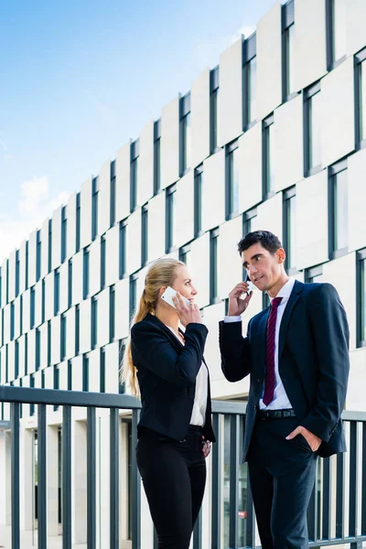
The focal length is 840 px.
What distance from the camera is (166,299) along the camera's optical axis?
12.9 ft

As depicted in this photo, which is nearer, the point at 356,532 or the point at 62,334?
the point at 356,532

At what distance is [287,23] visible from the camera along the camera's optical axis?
949 inches

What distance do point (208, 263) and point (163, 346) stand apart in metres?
24.2

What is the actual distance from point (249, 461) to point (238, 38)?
24343mm

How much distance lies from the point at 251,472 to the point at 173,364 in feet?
2.48

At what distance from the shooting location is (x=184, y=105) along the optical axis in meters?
30.7

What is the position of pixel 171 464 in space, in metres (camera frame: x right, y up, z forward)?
(-0.05, -0.83, 3.67)

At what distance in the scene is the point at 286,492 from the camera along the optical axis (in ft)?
12.3

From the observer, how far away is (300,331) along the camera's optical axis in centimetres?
382

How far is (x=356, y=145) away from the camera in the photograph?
818 inches

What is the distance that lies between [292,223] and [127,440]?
11532mm

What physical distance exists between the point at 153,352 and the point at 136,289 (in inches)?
1195

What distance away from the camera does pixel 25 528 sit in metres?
3.74

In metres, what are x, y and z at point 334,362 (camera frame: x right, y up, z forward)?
(0.67, -0.39, 3.70)

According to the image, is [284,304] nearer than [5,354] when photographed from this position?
Yes

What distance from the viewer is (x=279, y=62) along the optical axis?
2411cm

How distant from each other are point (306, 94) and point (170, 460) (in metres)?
20.6

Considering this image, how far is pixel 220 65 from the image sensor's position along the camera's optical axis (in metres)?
27.6

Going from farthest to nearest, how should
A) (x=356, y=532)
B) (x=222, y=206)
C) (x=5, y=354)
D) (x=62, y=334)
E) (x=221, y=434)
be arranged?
1. (x=5, y=354)
2. (x=62, y=334)
3. (x=222, y=206)
4. (x=356, y=532)
5. (x=221, y=434)

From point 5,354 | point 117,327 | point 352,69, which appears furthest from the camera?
point 5,354

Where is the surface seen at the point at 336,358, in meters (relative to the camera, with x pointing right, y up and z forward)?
(0.68, -0.37, 3.71)
